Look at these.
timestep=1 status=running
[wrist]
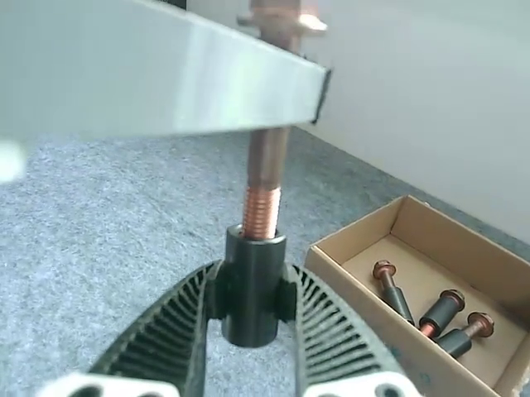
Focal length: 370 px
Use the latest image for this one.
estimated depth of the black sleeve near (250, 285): 4.3 inches
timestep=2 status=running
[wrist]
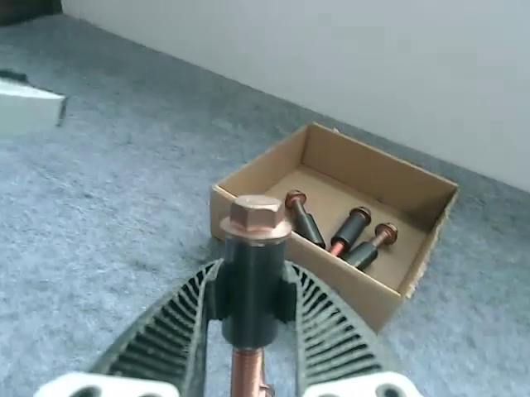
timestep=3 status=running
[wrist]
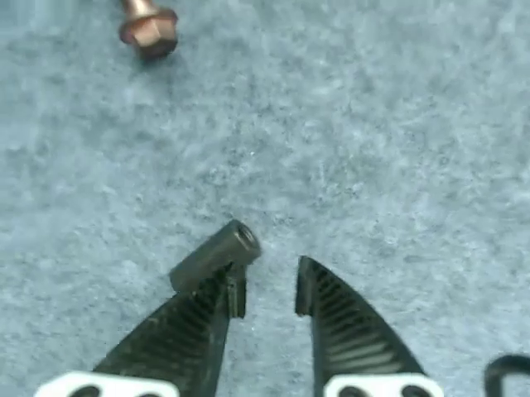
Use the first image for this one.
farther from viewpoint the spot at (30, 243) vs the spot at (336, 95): the spot at (336, 95)
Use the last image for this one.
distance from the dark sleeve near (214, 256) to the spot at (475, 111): 4.3 inches
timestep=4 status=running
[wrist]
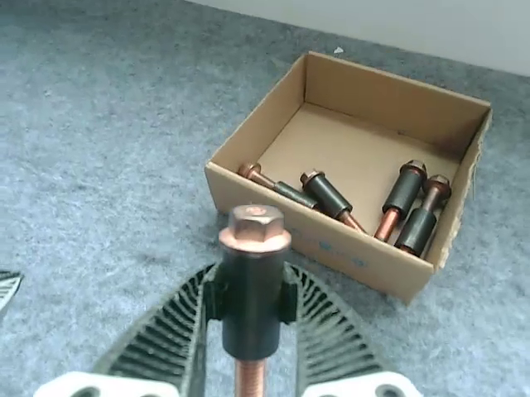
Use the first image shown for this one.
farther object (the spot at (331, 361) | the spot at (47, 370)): the spot at (47, 370)
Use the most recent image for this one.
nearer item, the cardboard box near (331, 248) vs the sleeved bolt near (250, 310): the sleeved bolt
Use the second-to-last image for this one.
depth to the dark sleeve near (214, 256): 5.6 inches
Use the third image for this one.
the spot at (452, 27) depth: 5.1 inches
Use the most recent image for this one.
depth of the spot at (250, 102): 14.2 inches
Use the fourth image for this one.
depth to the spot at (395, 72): 15.0 inches
